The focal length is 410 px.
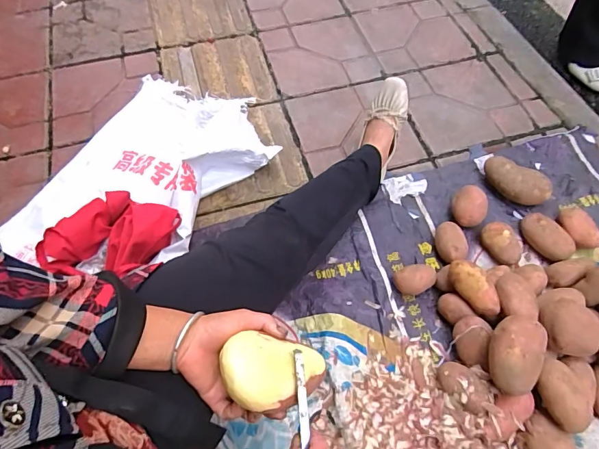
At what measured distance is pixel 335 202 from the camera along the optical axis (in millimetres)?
785

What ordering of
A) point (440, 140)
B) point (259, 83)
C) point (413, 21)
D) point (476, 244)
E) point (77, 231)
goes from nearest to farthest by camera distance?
point (77, 231), point (476, 244), point (440, 140), point (259, 83), point (413, 21)

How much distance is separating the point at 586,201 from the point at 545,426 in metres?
0.516

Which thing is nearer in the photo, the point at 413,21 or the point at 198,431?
the point at 198,431

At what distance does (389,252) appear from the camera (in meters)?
0.875

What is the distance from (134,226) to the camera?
0.773 meters

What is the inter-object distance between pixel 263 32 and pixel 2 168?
0.794 m

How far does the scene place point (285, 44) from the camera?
1202 millimetres

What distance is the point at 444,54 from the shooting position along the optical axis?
1.174 meters

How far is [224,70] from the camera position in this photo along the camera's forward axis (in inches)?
45.74

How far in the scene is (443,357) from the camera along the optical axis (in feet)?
2.492

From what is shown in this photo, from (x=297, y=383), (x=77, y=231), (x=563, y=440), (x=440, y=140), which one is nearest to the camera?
(x=297, y=383)

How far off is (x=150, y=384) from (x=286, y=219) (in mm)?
328

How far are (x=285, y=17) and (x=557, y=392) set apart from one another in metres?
1.176

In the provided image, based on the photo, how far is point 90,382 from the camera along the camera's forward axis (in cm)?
38.2

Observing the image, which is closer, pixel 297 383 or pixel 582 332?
pixel 297 383

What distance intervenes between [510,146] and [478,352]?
0.545 metres

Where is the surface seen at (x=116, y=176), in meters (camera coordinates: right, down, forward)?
(-0.417, -0.110, 0.928)

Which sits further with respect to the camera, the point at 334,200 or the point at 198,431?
the point at 334,200

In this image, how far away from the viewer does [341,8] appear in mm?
1284

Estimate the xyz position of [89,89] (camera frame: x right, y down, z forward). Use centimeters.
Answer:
(-57.3, -36.9, 110.8)

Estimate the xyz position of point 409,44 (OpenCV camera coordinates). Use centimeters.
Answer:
(32.1, -52.7, 119.0)

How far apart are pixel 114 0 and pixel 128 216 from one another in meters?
0.901
